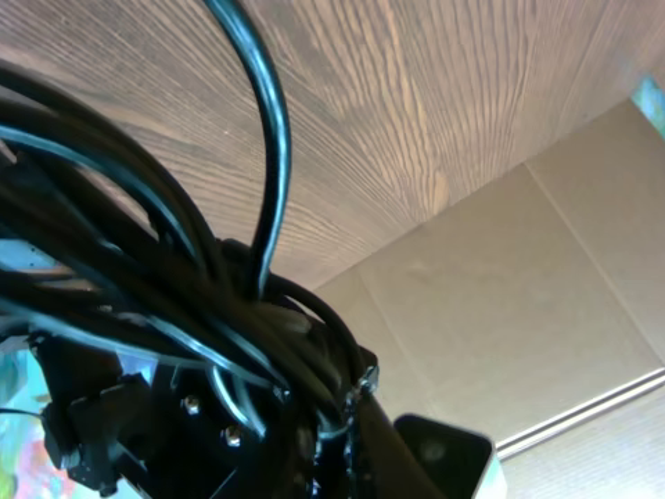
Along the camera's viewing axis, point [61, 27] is 8 inches out.
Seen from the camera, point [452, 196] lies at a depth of 32 inches.
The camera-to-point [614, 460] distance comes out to 30 inches.
